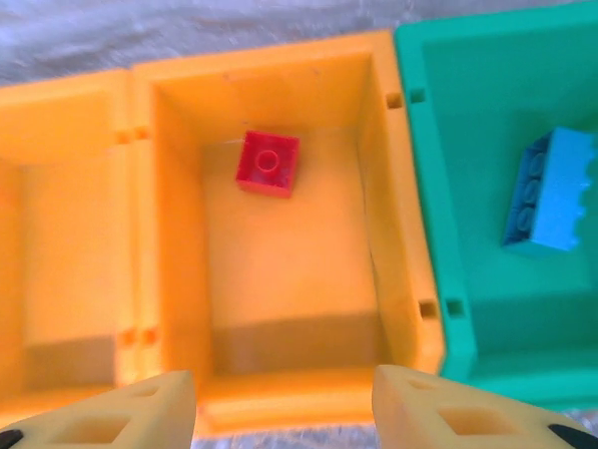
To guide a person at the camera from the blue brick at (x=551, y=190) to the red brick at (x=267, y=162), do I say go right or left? left
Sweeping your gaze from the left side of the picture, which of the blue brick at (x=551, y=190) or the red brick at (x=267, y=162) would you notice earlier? the red brick
